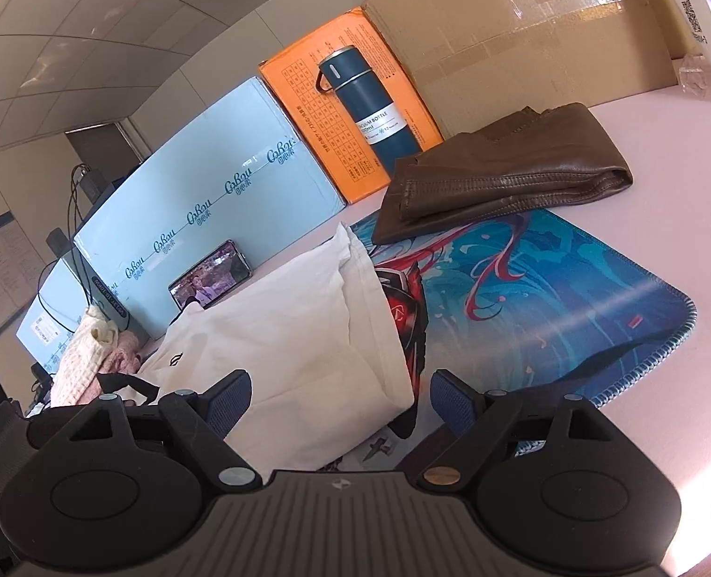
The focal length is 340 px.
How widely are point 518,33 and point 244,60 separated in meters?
4.161

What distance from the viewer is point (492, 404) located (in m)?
0.090

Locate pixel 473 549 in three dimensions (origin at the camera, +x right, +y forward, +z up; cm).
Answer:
(1.7, 3.7, -3.6)

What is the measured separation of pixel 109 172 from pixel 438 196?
4180mm

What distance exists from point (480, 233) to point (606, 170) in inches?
4.77

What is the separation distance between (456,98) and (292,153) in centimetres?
27.9

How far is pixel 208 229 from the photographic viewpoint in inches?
22.51

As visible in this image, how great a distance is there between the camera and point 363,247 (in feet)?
1.295

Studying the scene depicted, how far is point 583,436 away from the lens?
7.1 centimetres

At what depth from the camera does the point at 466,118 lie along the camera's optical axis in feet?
1.516

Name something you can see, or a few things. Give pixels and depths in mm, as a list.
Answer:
- phone (210, 280): 588 mm
- mat (561, 308): 163 mm
- light blue box (201, 205): 554 mm
- blue vacuum bottle (374, 116): 453 mm
- orange box (313, 121): 526 mm

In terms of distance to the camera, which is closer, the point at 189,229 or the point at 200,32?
the point at 189,229

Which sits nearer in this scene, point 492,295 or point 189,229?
point 492,295

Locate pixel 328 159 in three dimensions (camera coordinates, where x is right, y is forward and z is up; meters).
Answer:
(-0.044, 0.559, 0.218)

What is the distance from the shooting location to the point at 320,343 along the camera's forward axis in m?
0.261

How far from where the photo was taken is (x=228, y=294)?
59.2 cm

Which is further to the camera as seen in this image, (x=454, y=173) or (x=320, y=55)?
(x=320, y=55)

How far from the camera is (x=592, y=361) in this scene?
0.126 metres
